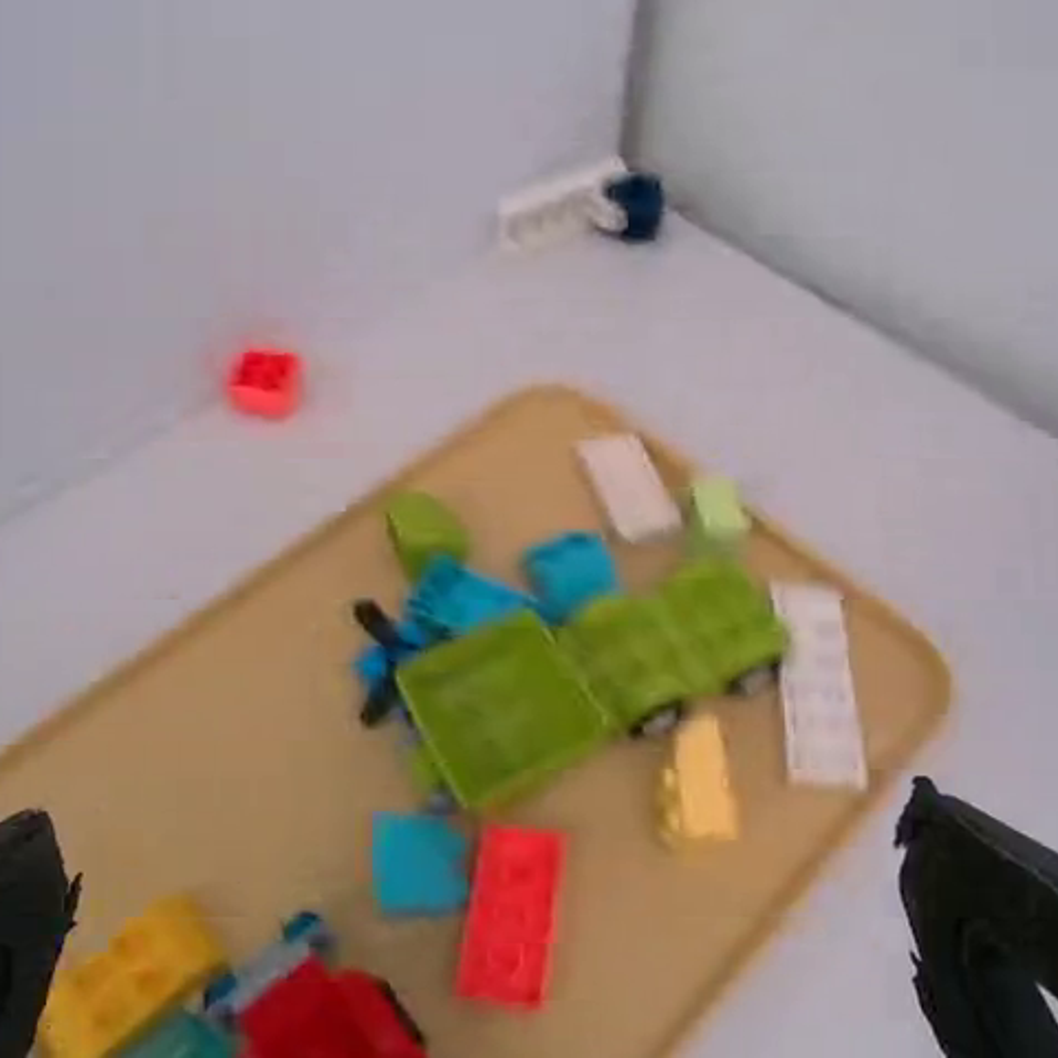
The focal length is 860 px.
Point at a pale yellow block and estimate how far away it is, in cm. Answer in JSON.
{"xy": [702, 783], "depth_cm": 33.2}
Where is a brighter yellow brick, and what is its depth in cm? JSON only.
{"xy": [135, 977], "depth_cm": 30.2}
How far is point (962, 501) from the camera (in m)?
0.45
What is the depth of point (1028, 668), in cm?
39.6
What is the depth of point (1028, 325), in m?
0.48
